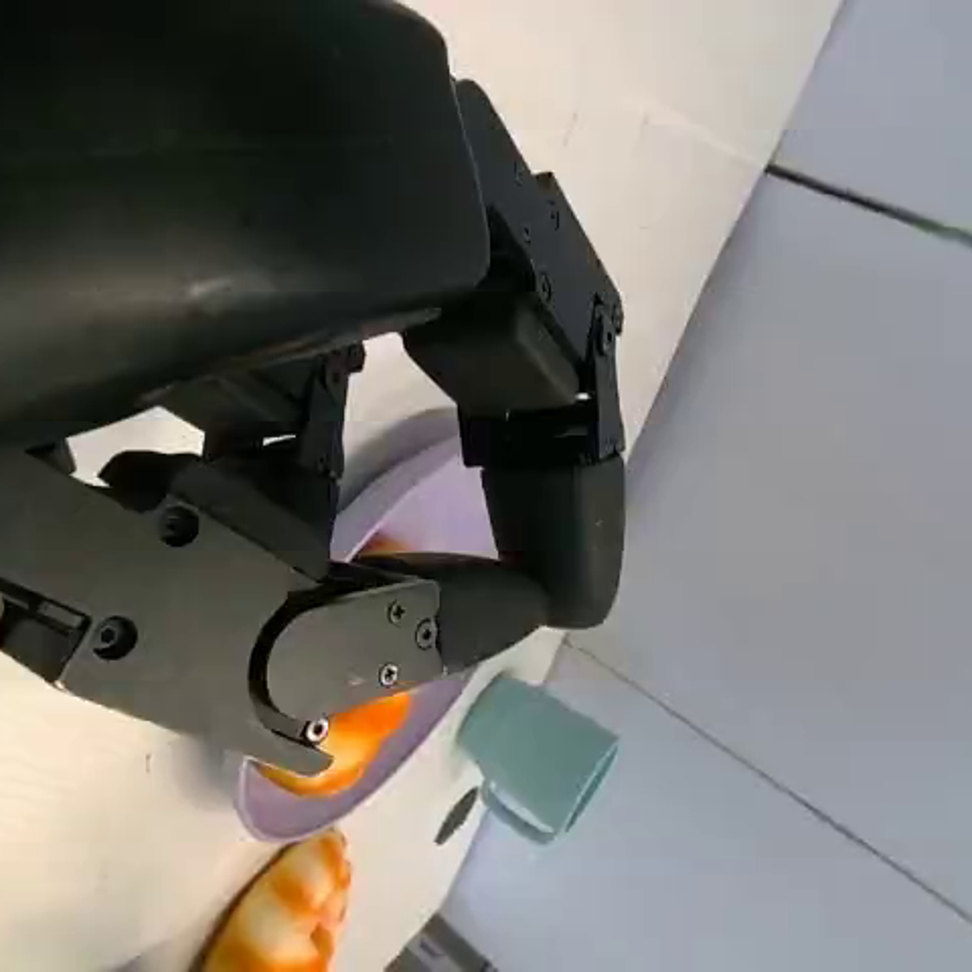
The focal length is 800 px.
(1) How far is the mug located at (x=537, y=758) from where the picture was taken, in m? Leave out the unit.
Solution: 0.523
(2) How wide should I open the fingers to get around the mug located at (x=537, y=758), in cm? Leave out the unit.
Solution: 9.8
